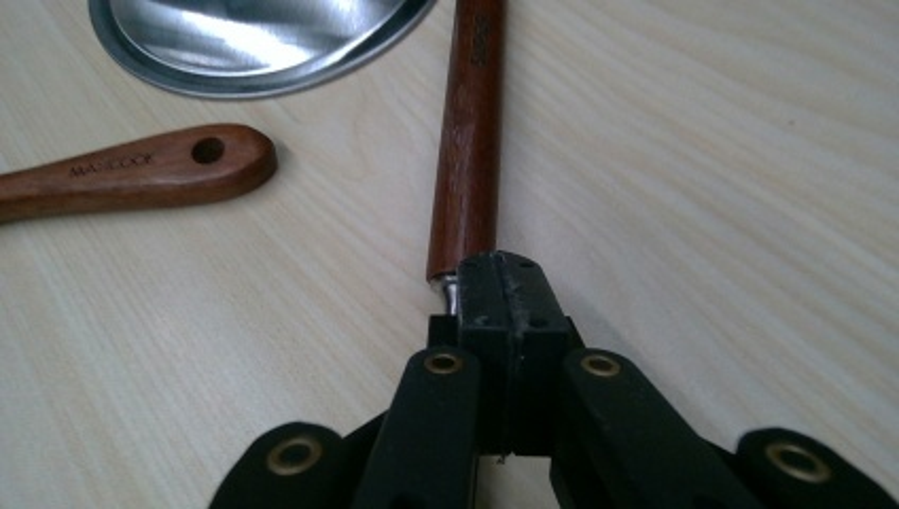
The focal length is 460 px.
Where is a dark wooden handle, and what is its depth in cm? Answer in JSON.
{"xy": [198, 164], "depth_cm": 13.7}
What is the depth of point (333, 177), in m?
0.147
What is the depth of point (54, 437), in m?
0.122
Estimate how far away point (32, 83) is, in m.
0.172
